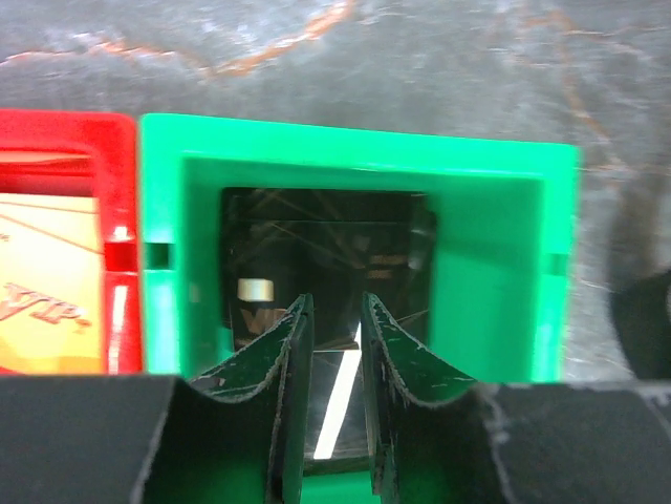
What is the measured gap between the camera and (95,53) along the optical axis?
16.8cm

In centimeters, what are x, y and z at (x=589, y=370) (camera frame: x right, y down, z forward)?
(13.2, 6.2, 21.7)

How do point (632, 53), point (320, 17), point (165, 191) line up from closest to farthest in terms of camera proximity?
point (165, 191) < point (320, 17) < point (632, 53)

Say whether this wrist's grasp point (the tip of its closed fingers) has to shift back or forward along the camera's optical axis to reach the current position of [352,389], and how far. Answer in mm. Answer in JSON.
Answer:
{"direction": "forward", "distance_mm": 37}

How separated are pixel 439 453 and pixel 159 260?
8.5cm

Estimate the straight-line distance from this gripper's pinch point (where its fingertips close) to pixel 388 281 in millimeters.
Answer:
39

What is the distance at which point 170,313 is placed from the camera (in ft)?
0.350

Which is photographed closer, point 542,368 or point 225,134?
point 225,134

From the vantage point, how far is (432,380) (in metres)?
0.075

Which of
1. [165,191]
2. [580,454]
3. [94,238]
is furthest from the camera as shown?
[94,238]

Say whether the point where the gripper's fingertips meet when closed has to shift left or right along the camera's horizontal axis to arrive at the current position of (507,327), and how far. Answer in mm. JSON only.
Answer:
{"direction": "right", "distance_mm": 59}

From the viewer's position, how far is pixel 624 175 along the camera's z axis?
0.210 metres

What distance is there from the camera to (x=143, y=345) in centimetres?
10.8

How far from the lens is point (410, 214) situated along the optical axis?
0.579 feet

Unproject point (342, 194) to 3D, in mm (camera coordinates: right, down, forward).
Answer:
(0, -24, 168)

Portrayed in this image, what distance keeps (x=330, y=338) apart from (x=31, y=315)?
11.7 cm

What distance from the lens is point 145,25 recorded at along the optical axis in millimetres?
169

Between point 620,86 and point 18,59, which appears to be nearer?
point 18,59

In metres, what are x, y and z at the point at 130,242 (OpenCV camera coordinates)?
(-0.053, -0.003, 0.103)

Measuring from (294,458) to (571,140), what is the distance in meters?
0.200

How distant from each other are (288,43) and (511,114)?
11.0cm

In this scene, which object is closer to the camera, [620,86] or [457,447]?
[457,447]

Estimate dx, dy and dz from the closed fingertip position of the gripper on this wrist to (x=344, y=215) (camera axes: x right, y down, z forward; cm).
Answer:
(0.3, -3.5, 2.0)

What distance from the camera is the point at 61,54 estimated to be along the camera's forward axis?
0.544 ft

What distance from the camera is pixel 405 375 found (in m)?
0.078

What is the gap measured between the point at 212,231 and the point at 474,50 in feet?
0.481

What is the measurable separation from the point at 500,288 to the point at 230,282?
0.102 m
